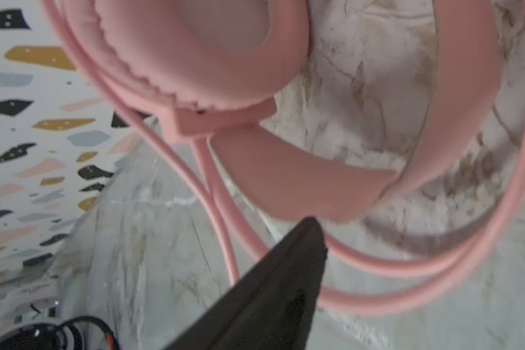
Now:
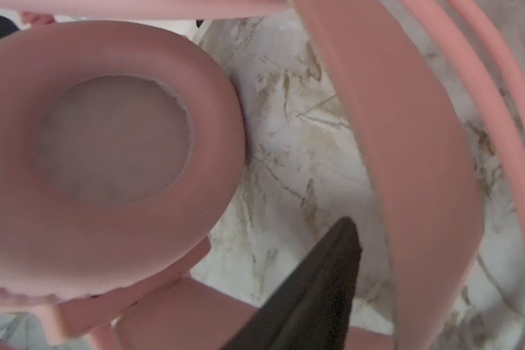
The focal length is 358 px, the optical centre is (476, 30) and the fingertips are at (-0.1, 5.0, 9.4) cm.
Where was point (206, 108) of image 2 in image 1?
out of view
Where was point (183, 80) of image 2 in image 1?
out of view
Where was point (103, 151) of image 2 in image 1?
[214, 9]
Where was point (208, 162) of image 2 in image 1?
[285, 36]
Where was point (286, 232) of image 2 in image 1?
[336, 107]
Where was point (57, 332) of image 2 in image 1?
[174, 130]
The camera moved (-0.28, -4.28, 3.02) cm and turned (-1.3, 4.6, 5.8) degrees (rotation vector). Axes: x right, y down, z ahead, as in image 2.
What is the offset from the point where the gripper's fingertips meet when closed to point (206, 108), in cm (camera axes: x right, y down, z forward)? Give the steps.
Match in image 1: out of view, so can't triangulate
Estimated depth: about 16.4 cm
Right of the camera: about -12.4 cm
Down from the camera: about 3.4 cm
From the fingertips = (right, down, depth) - fingertips = (-12.4, 3.4, 16.4) - (-0.1, 5.0, 9.4) = (-12.3, -1.6, 7.0) cm
Would closing now pinch that exact spot? no
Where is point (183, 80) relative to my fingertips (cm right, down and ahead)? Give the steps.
Match in image 1: out of view, so can't triangulate
Estimated depth: about 16.1 cm
Right of the camera: about -13.2 cm
Down from the camera: about 2.1 cm
From the fingertips = (right, down, depth) - fingertips = (-13.2, 2.1, 16.1) - (-0.1, 5.0, 9.4) = (-13.1, -2.9, 6.7) cm
Would closing now pinch that exact spot? no
